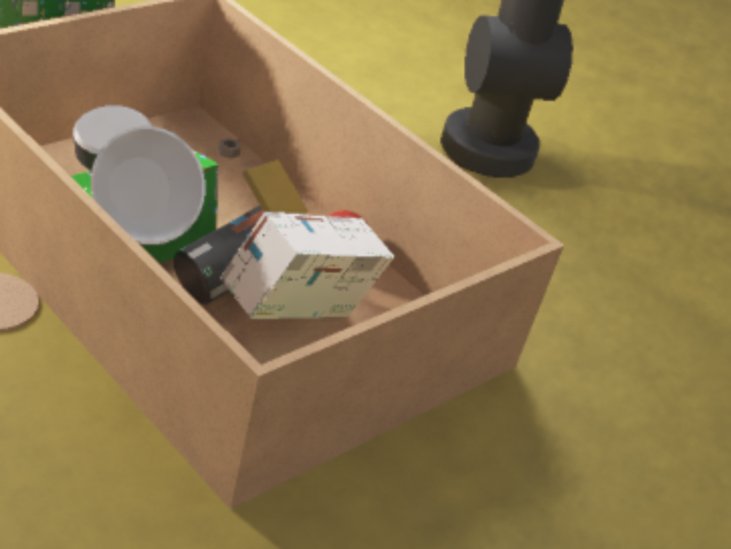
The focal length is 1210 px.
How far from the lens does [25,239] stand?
4.141ft

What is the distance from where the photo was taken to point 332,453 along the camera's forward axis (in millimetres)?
1177

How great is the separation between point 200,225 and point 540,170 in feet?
1.813

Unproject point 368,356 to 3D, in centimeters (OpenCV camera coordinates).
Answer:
(0.3, 7.5, 111.2)

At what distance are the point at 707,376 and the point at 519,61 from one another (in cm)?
46.1

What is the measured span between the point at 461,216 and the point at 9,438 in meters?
0.537

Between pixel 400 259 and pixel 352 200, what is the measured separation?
0.097 m

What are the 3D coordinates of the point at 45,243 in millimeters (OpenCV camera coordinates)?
(-329, -32, 1229)

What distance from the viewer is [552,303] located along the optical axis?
1.462 metres

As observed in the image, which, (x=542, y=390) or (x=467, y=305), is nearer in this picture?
(x=467, y=305)

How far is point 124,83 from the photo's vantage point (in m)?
1.528

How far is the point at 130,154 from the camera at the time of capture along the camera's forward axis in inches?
49.50

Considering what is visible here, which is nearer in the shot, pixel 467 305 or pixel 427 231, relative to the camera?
pixel 467 305

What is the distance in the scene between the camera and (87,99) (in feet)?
4.925

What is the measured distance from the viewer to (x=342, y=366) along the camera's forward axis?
3.575 ft

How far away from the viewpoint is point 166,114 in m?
1.610

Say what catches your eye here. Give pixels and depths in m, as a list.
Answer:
- box [305,267]: 1.223 m
- tile [273,188]: 1.325 m
- bowl [148,184]: 1.268 m
